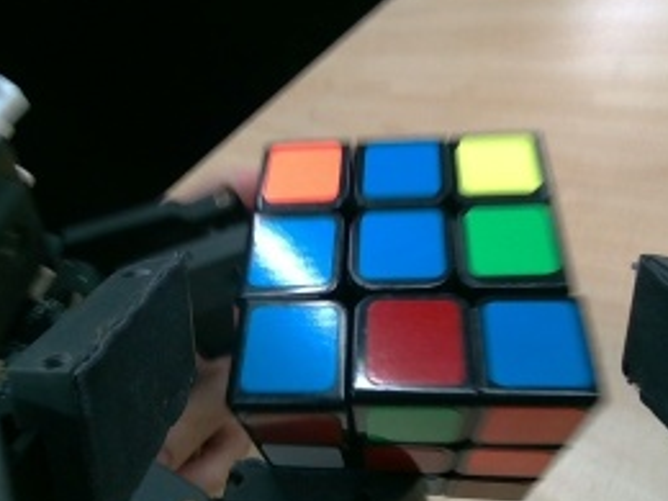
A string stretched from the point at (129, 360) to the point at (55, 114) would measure 93 centimetres.
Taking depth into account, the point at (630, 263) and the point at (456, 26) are 33 centimetres apart.
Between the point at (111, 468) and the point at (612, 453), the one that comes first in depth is the point at (111, 468).
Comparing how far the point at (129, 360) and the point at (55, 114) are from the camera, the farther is the point at (55, 114).
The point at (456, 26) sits 52 centimetres from the camera.
